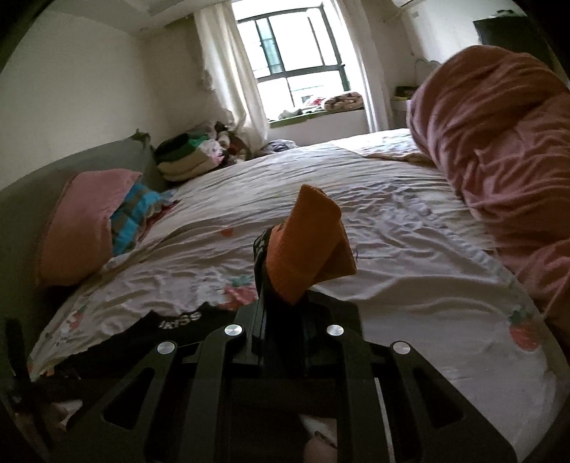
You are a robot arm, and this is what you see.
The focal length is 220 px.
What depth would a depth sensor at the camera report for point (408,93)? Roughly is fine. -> 2.0 metres.
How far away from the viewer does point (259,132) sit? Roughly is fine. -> 2.3 metres.
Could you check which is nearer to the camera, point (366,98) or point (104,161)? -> Point (104,161).
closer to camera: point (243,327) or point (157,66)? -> Point (243,327).
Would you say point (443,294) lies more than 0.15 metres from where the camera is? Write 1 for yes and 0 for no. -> 1
